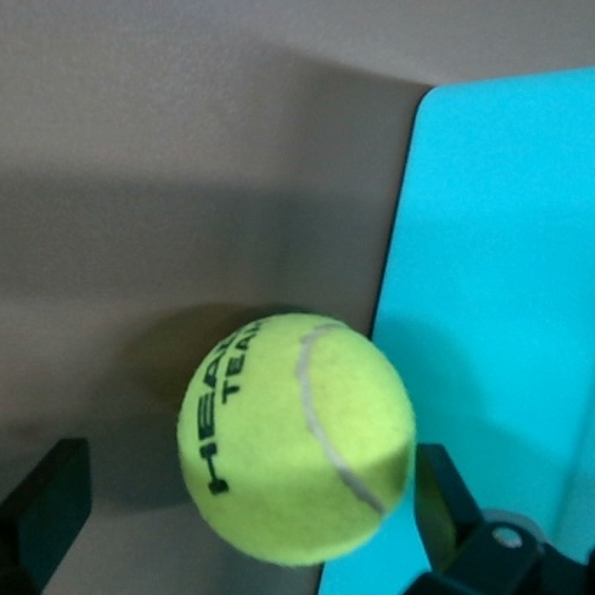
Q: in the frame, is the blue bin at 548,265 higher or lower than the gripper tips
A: The blue bin at 548,265 is higher in the frame.
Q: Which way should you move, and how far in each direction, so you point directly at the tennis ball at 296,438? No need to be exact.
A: Right 1 centimeter, then up 2 centimeters.
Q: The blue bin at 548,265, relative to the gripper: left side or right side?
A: Right.
